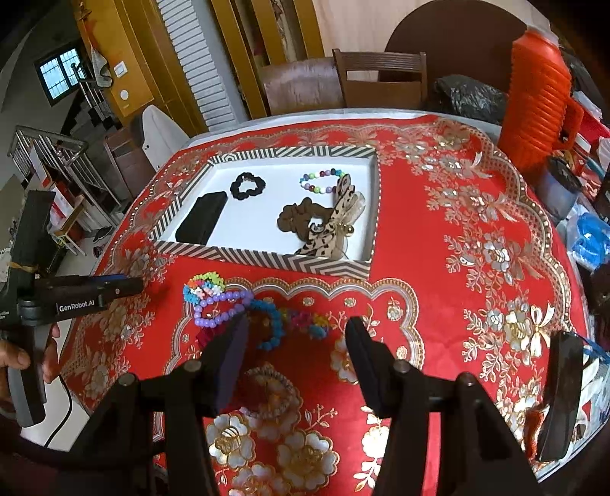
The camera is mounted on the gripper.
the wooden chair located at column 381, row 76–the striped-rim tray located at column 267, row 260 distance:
112.5 cm.
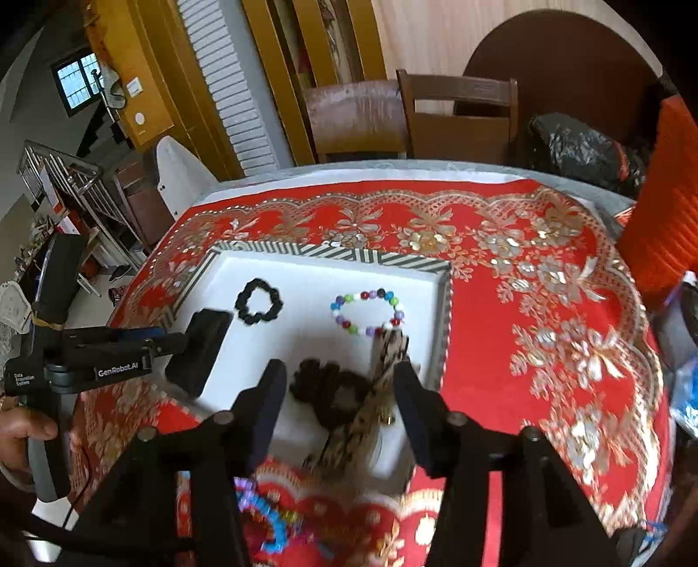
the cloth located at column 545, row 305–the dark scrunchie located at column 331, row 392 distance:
25.9 cm.
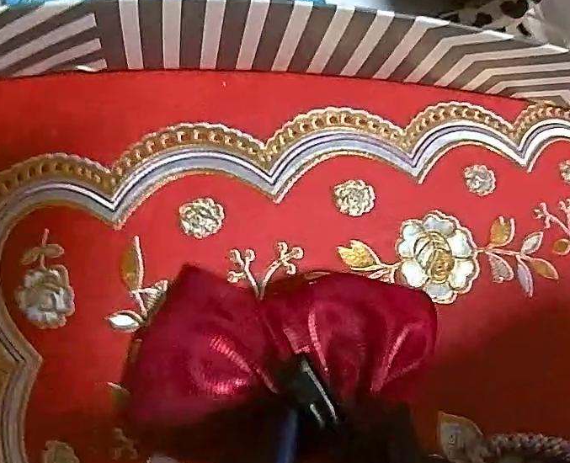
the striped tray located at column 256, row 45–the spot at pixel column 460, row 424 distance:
12.6 cm.
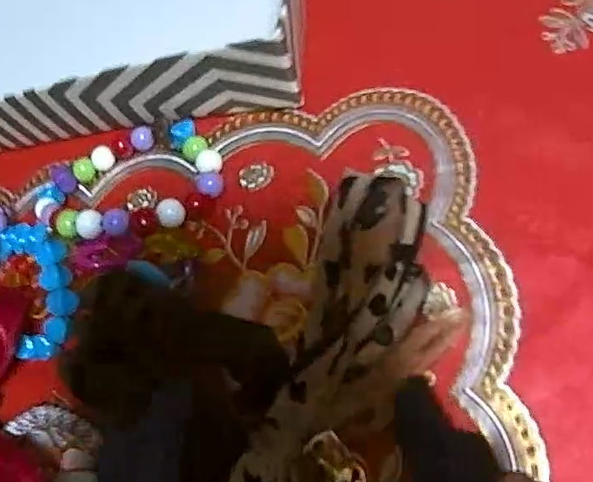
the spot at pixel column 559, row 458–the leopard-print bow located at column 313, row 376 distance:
7.3 cm.
